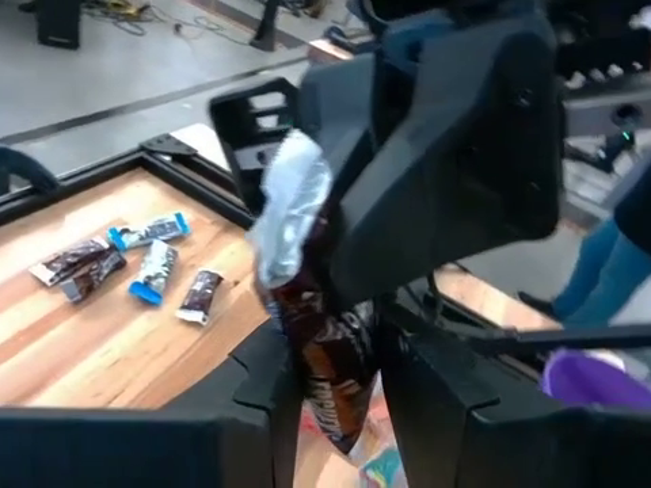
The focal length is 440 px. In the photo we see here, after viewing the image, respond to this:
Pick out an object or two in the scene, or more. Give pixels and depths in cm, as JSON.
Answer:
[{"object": "dark-wrapped candy", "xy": [324, 344], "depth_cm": 8.6}]

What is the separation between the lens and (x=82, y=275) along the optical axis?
0.429m

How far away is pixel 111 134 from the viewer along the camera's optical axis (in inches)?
90.39

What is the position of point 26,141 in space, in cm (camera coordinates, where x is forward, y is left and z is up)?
(200.1, 141.3, 48.4)

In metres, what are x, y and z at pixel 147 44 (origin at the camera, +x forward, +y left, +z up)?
(3.397, 1.408, 1.578)

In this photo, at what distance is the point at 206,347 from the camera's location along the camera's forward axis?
1.408ft

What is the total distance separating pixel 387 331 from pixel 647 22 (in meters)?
0.105

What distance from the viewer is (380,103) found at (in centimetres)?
13.1

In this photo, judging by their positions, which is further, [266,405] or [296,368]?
[296,368]

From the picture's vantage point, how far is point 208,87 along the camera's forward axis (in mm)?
3172

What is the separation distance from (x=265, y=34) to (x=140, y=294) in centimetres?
439.0

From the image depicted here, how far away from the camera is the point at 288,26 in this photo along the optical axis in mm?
4914

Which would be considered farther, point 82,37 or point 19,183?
point 82,37

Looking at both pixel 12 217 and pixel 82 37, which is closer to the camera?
pixel 12 217

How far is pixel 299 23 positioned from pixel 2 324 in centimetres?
538.3

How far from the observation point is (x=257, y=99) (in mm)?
188

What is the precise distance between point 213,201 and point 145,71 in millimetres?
2881

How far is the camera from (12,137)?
6.497 ft
